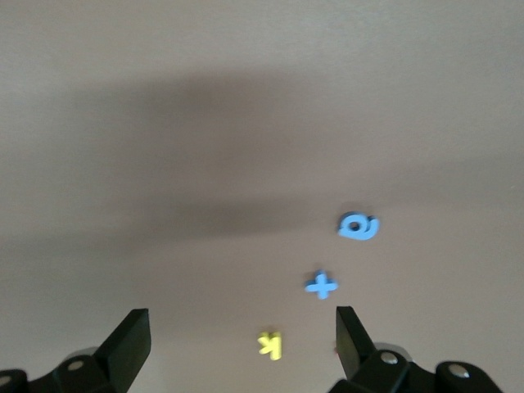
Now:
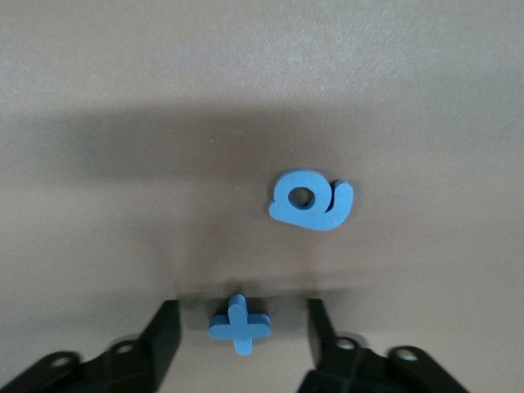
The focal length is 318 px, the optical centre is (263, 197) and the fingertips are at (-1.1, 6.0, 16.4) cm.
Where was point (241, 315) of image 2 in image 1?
[322, 280]
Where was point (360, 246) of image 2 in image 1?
[382, 245]
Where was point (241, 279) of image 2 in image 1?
[321, 262]
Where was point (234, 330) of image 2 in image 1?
[318, 287]
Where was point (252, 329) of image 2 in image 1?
[328, 286]
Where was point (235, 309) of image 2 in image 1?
[319, 277]
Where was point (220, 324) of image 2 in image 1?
[311, 284]
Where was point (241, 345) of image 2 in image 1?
[322, 294]
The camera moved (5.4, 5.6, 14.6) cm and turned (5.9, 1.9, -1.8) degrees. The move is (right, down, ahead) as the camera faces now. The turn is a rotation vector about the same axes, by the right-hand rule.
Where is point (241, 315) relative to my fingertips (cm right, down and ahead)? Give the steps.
Same point in image 1: (322, 280)
Lens distortion: small
Corrected for the turn = (322, 280) rotated by (-5.9, -1.9, 1.8) degrees = (310, 317)
Disparity in x = 310 - 241 = 69 px
Pixels from centre = 310 - 263 = 47 px
Depth = (focal length * move right - pixels from centre * move ahead) / disparity = (318 * 5.4 - 47 * 14.6) / 69 = (1717.2 - 686.2) / 69 = 1031 / 69 = 14.9 cm
Right of the camera = (x - centre x) * depth / focal length = (241 - 263) * 14.9 / 318 = -1.0 cm
Down from the camera = (y - centre y) * depth / focal length = (315 - 197) * 14.9 / 318 = 5.5 cm
From the fingertips = (right, down, depth) - fingertips = (-1.0, 5.5, 14.9) - (-1.1, 6.0, 16.4) = (0.1, -0.5, -1.5) cm
Between the fingers? yes
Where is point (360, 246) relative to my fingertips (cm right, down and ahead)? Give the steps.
Same point in image 1: (382, 245)
Lens distortion: small
Corrected for the turn = (382, 245) rotated by (-5.9, -1.9, 1.8) degrees = (370, 282)
Disparity in y = 282 - 246 = 36 px
Pixels from centre = 282 - 197 = 85 px
Depth = (focal length * move down - pixels from centre * move ahead) / disparity = (318 * 5.6 - 85 * 14.6) / 36 = (1780.8 - 1241) / 36 = 539.8 / 36 = 15.0 cm
Right of the camera = (x - centre x) * depth / focal length = (360 - 263) * 15.0 / 318 = 4.6 cm
Down from the camera = (y - centre y) * depth / focal length = (246 - 197) * 15.0 / 318 = 2.3 cm
From the fingertips = (right, down, depth) - fingertips = (4.6, 2.3, 15.0) - (-1.1, 6.0, 16.4) = (5.7, -3.7, -1.4) cm
Between the fingers? no
